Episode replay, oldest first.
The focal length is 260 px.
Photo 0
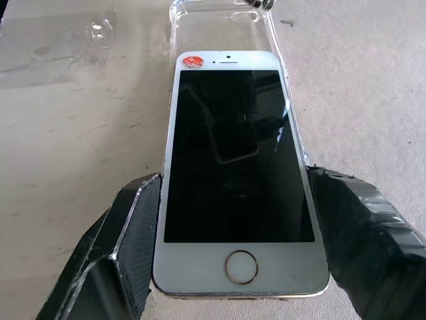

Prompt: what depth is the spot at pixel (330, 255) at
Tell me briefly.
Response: Somewhere near 8.2 cm.

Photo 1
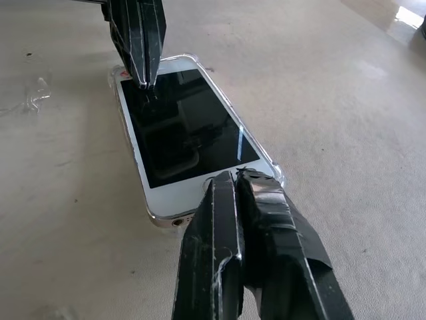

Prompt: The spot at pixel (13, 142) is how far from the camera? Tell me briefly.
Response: 13.9 cm.

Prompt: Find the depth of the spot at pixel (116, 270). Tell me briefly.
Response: 10.0 cm.

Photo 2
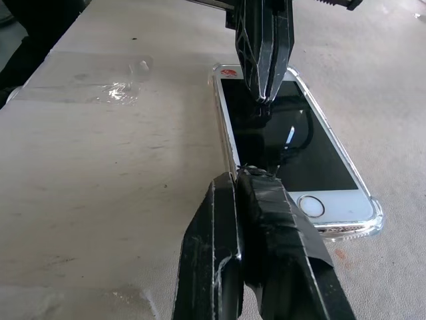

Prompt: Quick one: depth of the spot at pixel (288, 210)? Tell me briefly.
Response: Close to 6.5 cm.

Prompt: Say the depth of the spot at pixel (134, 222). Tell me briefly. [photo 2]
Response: About 10.7 cm from the camera.

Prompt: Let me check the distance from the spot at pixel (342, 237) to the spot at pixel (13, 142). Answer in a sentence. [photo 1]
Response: They're about 16.9 cm apart.

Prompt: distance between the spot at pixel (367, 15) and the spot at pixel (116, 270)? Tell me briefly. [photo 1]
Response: Straight line: 31.2 cm.

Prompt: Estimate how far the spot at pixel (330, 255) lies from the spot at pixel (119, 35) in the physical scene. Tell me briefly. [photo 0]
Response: Straight line: 16.6 cm.

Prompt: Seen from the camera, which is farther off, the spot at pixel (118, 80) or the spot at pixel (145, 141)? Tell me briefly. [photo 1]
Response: Farther: the spot at pixel (118, 80)

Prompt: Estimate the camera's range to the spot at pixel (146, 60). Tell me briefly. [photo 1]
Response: 14.5 cm or so.

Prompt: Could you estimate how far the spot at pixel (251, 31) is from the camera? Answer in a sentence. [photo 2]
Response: Its depth is about 13.7 cm.

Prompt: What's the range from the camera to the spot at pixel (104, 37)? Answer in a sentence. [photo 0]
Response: I'd estimate 16.4 cm.

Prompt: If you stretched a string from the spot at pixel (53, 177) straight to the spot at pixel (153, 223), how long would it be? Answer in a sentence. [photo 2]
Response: It's about 5.2 cm.

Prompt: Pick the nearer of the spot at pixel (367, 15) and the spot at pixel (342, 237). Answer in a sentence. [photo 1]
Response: That's the spot at pixel (342, 237).

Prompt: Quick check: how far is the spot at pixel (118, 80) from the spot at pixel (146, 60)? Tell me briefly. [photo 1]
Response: approx 2.7 cm

